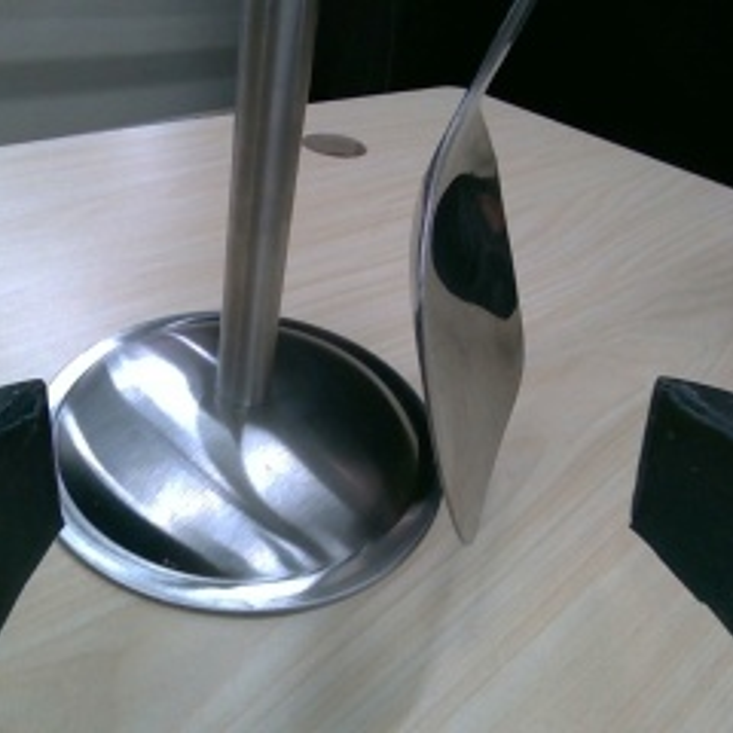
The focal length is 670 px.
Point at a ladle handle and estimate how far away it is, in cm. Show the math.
Pixel: (261, 261)
Edges: (229, 200), (293, 206)
Size in the image = √((293 - 229)² + (206 - 200)²) = 64 px
Real size ≈ 1.8 cm
Depth = focal length × real size / size in the image = 670 × 1.8 / 64 = 18.8 cm
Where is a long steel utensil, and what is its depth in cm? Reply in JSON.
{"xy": [462, 264], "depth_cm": 16.3}
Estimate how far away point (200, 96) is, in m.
1.679
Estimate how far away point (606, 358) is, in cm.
30.8
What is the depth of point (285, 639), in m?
0.182
